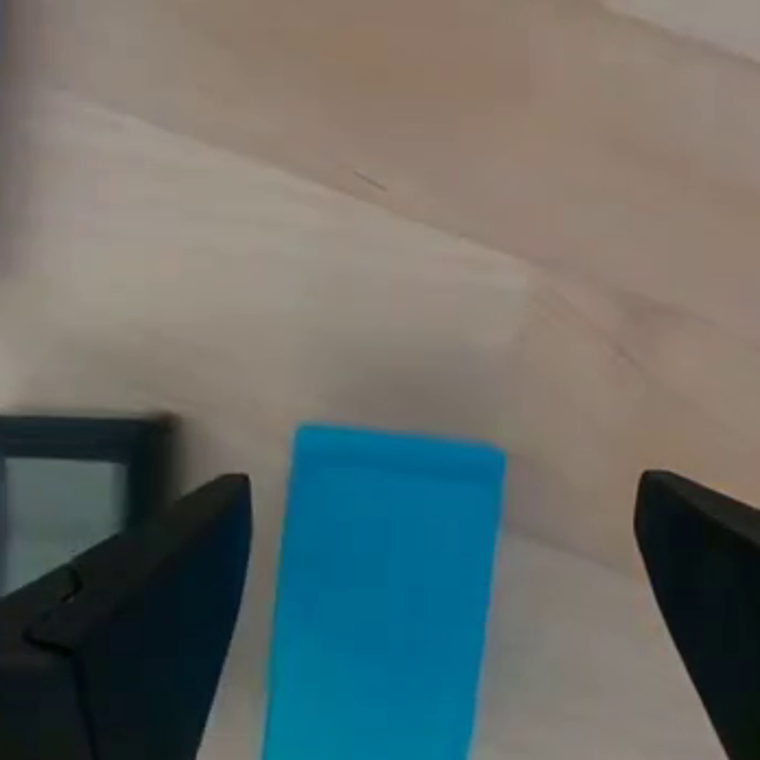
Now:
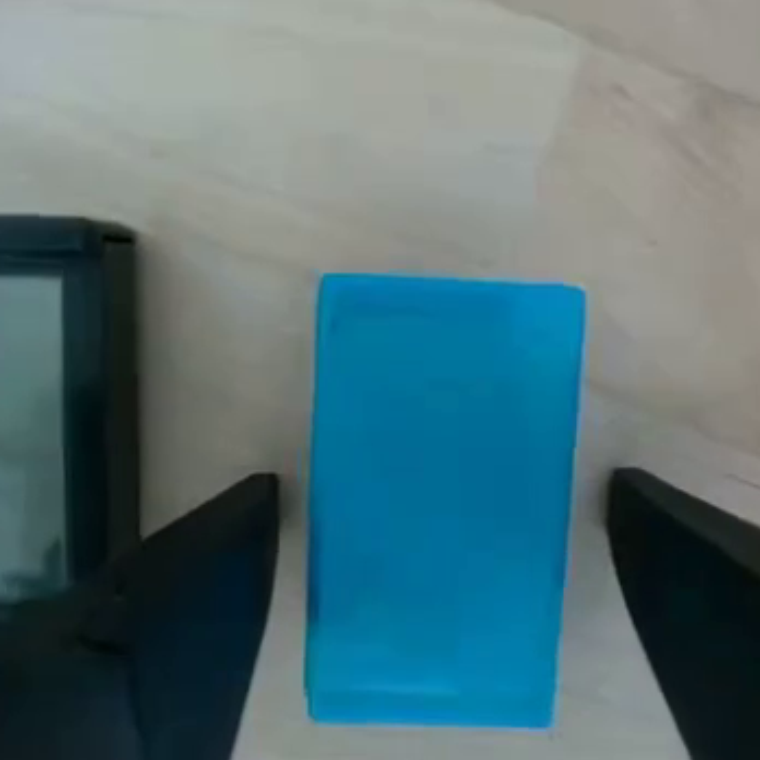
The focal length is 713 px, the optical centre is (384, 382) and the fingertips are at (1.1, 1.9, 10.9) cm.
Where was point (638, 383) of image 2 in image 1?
[573, 531]
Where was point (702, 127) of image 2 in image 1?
[634, 331]
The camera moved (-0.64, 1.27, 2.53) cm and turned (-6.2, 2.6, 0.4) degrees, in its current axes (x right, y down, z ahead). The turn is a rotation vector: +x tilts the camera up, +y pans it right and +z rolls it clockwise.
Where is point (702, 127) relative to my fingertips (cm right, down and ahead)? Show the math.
Same point in image 1: (634, 331)
Lens distortion: small
Without the rotation = (634, 331) rotated by (6.2, -2.6, -0.4) degrees = (601, 252)
Disparity in y = 252 - 127 = 125 px
Pixels from centre = 252 - 382 = -130 px
Depth = (focal length * move down - pixels from centre * move ahead) / disparity = (713 * 1.27 - (-130) * 2.53) / 125 = (905.51 - (-328.9)) / 125 = 1234.41 / 125 = 9.9 cm
Right of the camera = (x - centre x) * depth / focal length = (702 - 384) * 9.9 / 713 = 4.4 cm
Down from the camera = (y - centre y) * depth / focal length = (127 - 382) * 9.9 / 713 = -3.5 cm
Offset = (right, down, depth) - fingertips = (4.4, -3.5, 9.9) - (1.1, 1.9, 10.9) = (3.3, -5.4, -1.0) cm
Between the fingers? no
